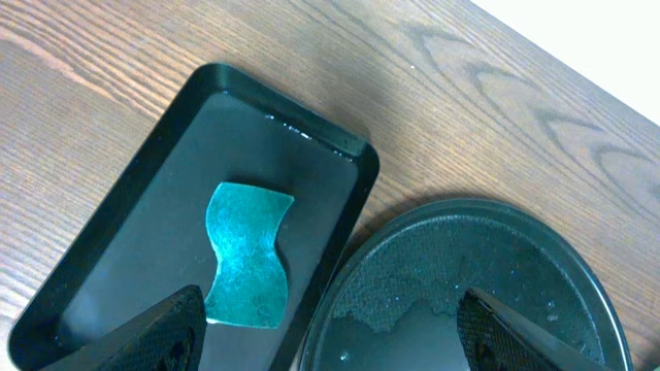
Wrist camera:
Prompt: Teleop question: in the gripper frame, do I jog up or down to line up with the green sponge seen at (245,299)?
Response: Down

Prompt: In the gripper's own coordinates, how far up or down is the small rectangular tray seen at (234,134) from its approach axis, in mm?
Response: Down: 26 mm

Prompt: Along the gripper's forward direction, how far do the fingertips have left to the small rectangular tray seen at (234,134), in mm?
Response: 244 mm

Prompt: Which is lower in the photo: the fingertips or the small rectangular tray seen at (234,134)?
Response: The fingertips

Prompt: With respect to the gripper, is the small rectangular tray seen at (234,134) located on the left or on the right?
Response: Left

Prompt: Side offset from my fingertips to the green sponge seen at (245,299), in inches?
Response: Left: 2.7 in

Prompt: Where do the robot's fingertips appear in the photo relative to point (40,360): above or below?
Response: Above

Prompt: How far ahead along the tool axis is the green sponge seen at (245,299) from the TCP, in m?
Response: 0.131 m

